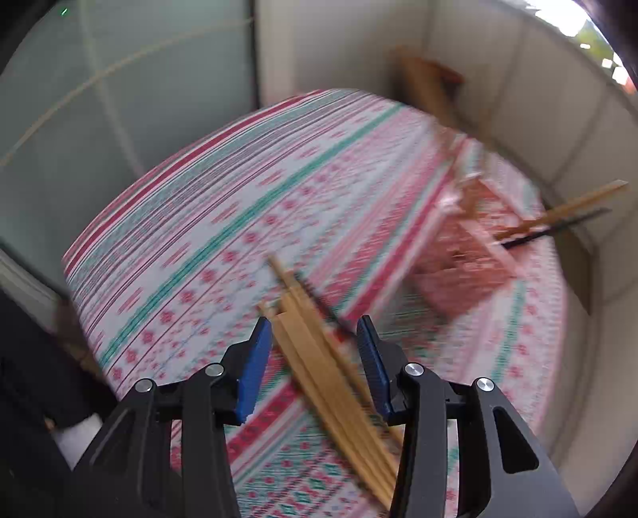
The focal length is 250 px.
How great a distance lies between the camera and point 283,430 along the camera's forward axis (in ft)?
0.479

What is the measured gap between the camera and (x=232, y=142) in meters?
0.308

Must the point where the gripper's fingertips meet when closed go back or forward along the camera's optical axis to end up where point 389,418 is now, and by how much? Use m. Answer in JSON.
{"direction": "back", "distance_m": 0.071}

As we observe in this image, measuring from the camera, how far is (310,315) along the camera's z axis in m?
0.185

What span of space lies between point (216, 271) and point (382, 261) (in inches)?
5.93

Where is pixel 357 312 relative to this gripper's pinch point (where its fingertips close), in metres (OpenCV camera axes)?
(0.034, 0.003, 0.064)

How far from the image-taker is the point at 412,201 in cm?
25.9

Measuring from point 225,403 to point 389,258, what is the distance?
0.193m

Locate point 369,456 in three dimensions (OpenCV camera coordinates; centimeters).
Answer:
(4.0, 13.7, 13.1)

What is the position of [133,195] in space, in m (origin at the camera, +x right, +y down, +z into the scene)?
(-0.242, -0.092, 0.255)

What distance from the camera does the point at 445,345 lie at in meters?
0.178

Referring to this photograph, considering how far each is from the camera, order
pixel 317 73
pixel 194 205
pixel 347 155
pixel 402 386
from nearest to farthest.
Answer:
pixel 402 386 → pixel 194 205 → pixel 347 155 → pixel 317 73

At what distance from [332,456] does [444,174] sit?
34.3 cm

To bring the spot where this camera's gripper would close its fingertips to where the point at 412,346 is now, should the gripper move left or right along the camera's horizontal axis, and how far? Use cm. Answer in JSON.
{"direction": "right", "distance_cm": 7.8}

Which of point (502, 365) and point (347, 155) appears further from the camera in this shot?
point (347, 155)

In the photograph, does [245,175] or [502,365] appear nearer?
[502,365]

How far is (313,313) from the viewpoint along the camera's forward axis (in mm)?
187

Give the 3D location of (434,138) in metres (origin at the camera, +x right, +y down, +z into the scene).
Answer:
(0.198, -0.207, 0.331)

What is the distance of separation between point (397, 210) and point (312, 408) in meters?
0.211

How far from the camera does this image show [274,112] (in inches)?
14.05

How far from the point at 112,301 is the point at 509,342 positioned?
0.404 meters

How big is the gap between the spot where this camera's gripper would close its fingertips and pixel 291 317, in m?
0.057

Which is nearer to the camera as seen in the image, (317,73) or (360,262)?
(360,262)

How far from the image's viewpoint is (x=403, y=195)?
0.862 feet

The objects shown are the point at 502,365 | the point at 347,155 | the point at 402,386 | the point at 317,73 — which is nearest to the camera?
the point at 402,386

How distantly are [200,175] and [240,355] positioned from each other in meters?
0.262

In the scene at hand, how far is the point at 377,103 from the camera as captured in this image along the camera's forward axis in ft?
1.260
